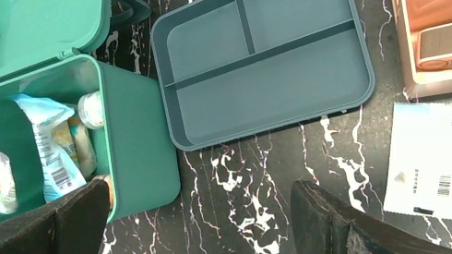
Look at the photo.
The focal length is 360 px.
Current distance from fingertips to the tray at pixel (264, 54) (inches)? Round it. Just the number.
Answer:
10
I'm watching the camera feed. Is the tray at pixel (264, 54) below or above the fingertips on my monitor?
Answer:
above
